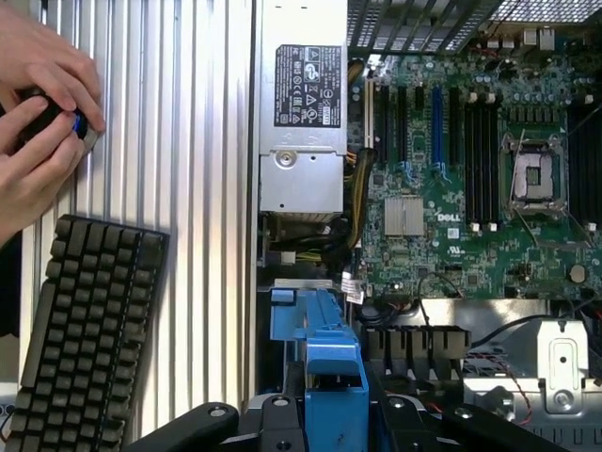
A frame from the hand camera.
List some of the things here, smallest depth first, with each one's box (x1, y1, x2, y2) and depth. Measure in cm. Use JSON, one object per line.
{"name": "black keyboard", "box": [6, 216, 167, 452], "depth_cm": 39.7}
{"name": "green motherboard", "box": [349, 52, 602, 299], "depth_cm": 42.2}
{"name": "open metal computer case", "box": [20, 0, 602, 450], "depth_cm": 44.6}

